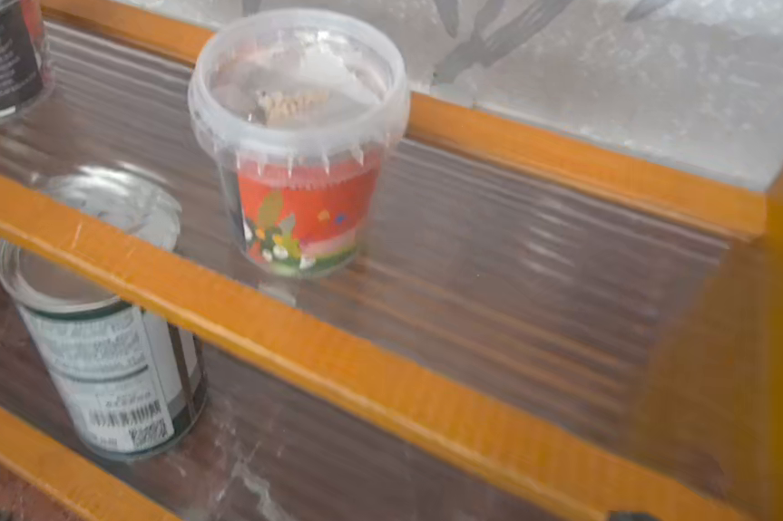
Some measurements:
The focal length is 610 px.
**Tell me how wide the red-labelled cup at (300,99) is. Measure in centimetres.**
About 6.1 cm

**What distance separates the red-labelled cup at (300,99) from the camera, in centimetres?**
About 19.5 cm

